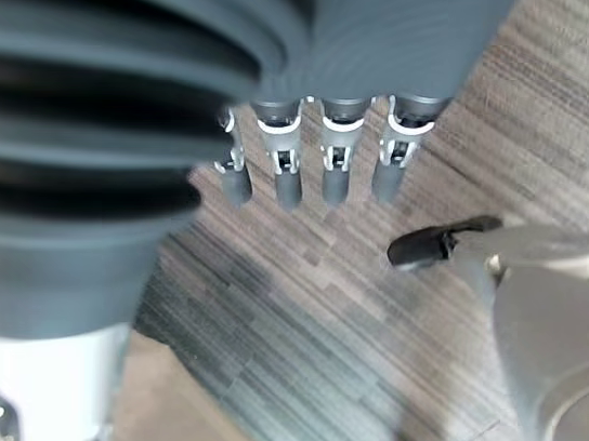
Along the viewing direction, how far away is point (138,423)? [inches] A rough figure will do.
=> Around 18 in.
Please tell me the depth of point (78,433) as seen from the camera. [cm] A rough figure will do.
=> Its depth is about 8 cm.
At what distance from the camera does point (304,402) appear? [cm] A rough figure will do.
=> 81 cm or so.
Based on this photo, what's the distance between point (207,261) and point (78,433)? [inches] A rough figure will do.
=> Estimated: 31 in.
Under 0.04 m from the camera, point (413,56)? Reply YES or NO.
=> NO
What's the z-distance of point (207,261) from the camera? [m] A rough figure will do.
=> Somewhere near 0.84 m.
